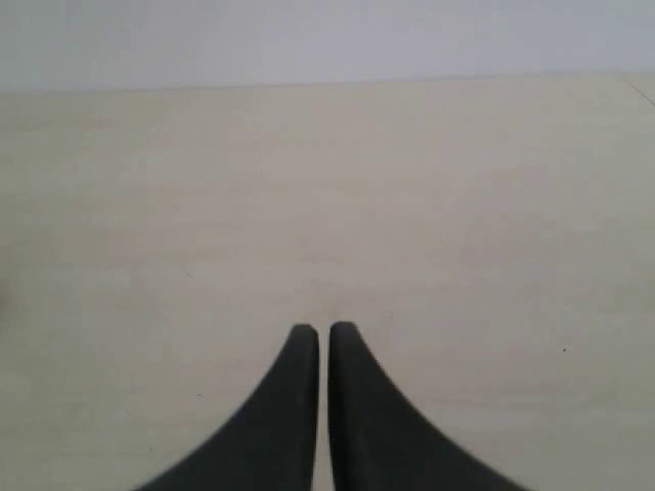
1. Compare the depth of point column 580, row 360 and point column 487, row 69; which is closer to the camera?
Point column 580, row 360
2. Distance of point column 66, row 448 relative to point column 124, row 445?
1.2 inches
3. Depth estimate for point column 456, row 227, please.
16.2 inches
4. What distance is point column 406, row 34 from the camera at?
24.6 inches
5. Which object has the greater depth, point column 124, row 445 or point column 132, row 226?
Point column 132, row 226
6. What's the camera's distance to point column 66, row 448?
10.7 inches
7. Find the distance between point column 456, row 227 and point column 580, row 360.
5.5 inches
